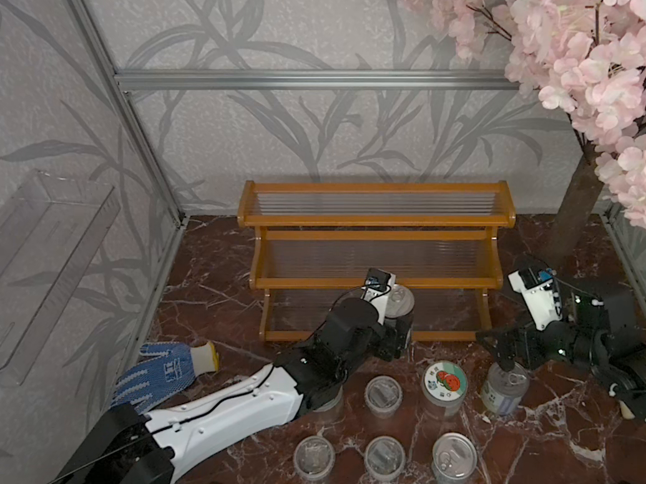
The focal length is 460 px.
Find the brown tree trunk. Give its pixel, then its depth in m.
(567, 231), 0.915 m
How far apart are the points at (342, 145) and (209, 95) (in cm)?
31.7
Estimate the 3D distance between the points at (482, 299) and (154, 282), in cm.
80.1
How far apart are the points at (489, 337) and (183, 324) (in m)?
0.68
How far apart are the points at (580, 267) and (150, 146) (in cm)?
106.7
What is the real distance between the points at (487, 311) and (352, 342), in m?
0.46
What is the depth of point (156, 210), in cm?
119.3
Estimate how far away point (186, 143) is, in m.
1.10
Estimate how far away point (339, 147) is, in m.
1.12
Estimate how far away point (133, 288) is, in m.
1.08
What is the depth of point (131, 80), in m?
0.95
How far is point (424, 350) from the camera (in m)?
0.98
